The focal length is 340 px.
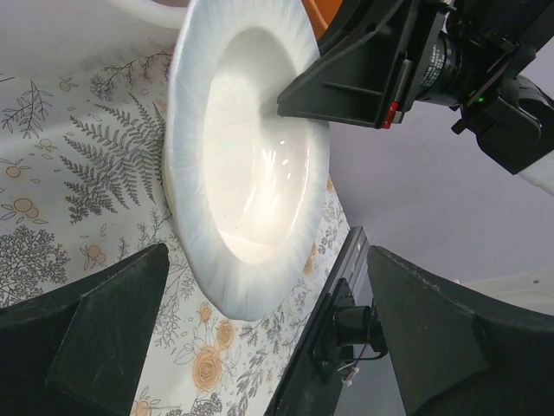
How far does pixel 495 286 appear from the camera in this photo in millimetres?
435

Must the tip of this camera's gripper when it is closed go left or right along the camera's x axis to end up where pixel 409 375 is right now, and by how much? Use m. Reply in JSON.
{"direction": "right", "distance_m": 0.045}

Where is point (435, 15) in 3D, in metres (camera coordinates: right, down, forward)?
(0.109, -0.129, 0.221)

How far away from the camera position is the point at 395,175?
717 millimetres

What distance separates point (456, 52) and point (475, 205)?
0.503 metres

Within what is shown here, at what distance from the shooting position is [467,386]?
74mm

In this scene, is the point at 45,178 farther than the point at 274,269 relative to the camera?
Yes

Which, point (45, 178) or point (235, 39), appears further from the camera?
point (45, 178)

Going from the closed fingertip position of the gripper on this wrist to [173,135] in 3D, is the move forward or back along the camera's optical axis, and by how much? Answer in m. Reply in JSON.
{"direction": "back", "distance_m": 0.039}

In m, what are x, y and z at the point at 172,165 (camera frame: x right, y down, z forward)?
(-0.032, -0.015, 0.111)

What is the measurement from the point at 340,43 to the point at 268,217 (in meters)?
0.126

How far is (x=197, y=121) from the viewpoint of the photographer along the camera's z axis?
126mm

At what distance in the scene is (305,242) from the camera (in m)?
0.240

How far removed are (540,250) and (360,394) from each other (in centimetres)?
45.1

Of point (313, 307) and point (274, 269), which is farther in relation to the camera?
point (313, 307)

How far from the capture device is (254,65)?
0.195 metres

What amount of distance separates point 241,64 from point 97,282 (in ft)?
0.455

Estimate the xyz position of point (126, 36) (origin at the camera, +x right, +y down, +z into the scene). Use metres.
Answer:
(-0.095, -0.115, 0.222)

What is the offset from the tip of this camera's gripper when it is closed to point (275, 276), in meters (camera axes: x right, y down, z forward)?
(0.005, 0.021, 0.053)

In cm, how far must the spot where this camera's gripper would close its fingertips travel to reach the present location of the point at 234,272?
2.1

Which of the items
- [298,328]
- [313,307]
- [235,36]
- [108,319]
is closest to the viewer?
[108,319]

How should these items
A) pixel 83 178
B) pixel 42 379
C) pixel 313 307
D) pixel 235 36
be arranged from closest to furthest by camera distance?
pixel 42 379
pixel 235 36
pixel 83 178
pixel 313 307

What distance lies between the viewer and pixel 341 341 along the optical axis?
56.6cm

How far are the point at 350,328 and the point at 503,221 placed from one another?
392 mm

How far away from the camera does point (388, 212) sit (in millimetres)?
766

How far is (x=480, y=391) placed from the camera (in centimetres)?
7.0

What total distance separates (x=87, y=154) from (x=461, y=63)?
0.318 meters
